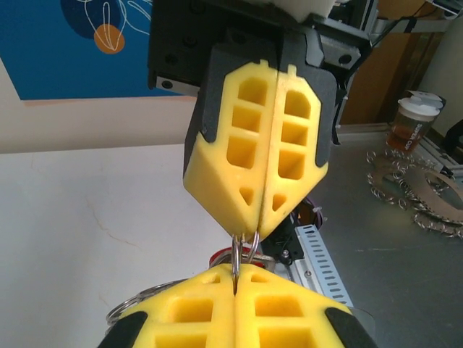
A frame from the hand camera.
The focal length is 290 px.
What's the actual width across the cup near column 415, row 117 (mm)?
85 millimetres
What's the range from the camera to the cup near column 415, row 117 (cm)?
70.4 centimetres
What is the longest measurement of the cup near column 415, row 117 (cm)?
13.3 centimetres
